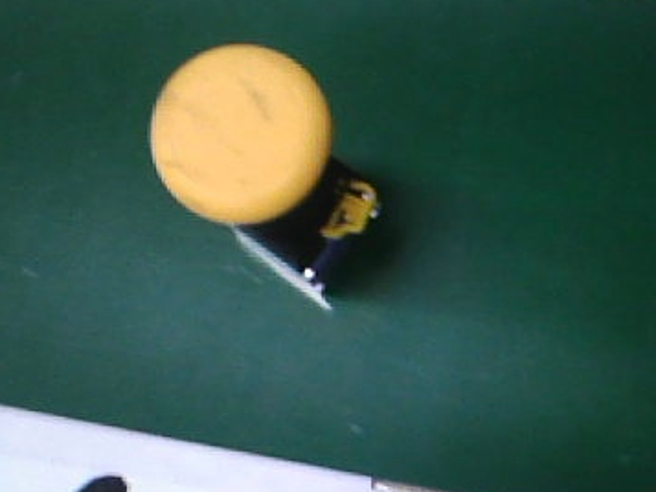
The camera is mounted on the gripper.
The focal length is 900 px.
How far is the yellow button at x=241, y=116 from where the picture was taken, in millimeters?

Roughly 171 millimeters.

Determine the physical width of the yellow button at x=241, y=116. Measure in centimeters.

It's about 3.4 centimeters across.

